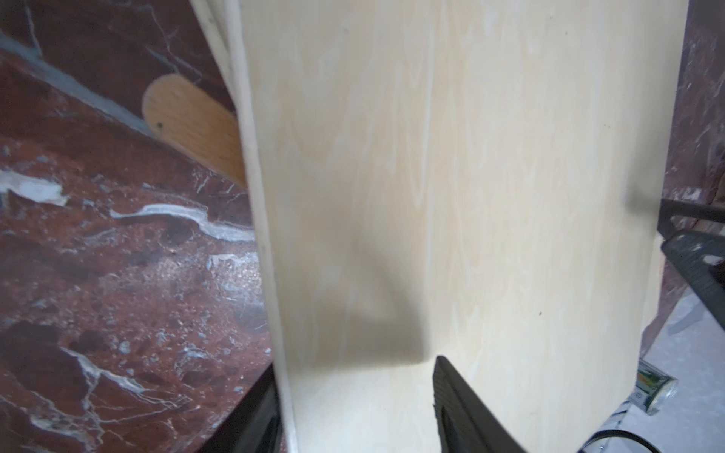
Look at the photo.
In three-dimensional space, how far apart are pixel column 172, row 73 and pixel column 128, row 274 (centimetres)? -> about 11.1 centimetres
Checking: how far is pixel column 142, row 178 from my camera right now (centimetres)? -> about 14.0 centimetres
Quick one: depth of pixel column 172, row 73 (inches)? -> about 5.2 inches
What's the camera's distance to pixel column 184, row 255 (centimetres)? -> about 15.9 centimetres
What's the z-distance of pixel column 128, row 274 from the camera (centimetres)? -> about 15.2 centimetres
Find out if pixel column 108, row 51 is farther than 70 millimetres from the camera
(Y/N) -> Y
